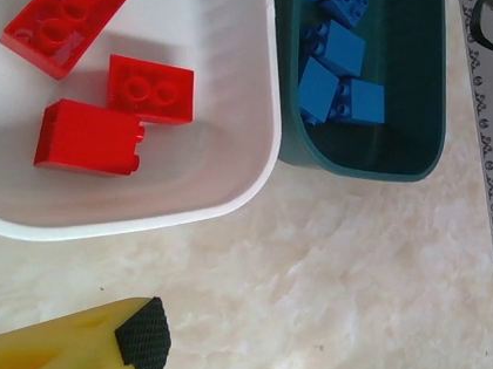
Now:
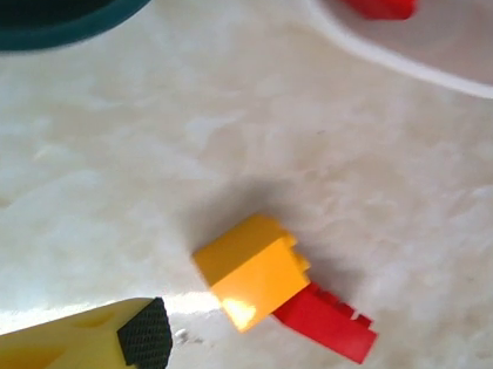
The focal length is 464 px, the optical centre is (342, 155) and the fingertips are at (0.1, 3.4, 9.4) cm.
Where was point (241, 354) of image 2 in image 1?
out of view
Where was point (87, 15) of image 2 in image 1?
out of view
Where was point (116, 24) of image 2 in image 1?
out of view
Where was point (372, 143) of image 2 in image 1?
[162, 275]
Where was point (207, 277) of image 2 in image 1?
out of view
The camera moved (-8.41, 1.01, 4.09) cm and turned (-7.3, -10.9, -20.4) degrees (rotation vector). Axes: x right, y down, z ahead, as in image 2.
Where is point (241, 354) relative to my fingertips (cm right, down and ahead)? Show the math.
Match in image 1: out of view, so can't triangulate
Depth ≈ 24.9 cm
Right of the camera = (x − centre x) × depth / focal length = (241 − 342) × 24.9 / 464 = -5.4 cm
Down from the camera = (y − centre y) × depth / focal length = (354 − 155) × 24.9 / 464 = 10.7 cm
Offset = (right, down, depth) − fingertips = (-5.4, 10.7, 24.9) − (0.1, 3.4, 9.4) = (-5.5, 7.3, 15.5) cm
Between the fingers? no
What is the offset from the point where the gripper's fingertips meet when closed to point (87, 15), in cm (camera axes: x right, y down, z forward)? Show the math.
Match in image 1: out of view, so can't triangulate
Depth ≈ 11.8 cm
Right of the camera = (x − centre x) × depth / focal length = (87 − 342) × 11.8 / 464 = -6.5 cm
Down from the camera = (y − centre y) × depth / focal length = (15 − 155) × 11.8 / 464 = -3.6 cm
Offset = (right, down, depth) − fingertips = (-6.5, -3.6, 11.8) − (0.1, 3.4, 9.4) = (-6.6, -7.0, 2.4) cm
Between the fingers? no
